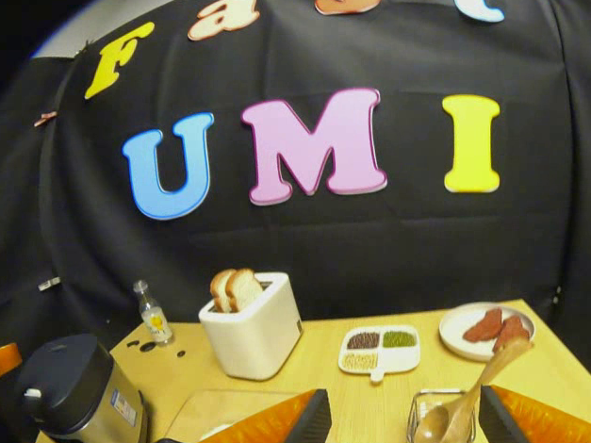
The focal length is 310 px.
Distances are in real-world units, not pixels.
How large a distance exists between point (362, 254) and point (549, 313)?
27.32 inches

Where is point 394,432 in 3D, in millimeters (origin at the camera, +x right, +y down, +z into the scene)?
(111, 332, 310)

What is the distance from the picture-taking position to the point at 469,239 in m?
0.719

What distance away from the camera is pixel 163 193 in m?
0.854

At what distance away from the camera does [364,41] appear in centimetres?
70.7

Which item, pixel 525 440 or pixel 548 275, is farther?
pixel 548 275

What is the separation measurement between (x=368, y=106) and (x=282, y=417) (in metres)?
0.778

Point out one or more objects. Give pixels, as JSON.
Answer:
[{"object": "clear chopstick holder", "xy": [441, 442]}]

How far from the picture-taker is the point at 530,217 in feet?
2.220

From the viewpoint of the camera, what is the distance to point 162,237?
2.867 ft

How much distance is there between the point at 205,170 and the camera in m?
0.822

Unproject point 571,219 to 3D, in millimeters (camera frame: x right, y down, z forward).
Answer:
(830, -42, 647)

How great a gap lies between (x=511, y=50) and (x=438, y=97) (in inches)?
13.87

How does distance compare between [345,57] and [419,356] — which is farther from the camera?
[345,57]

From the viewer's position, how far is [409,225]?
29.30 inches

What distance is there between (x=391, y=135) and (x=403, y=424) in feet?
2.357

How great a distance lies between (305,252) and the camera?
2.629 feet

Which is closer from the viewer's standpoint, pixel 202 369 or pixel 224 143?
pixel 202 369
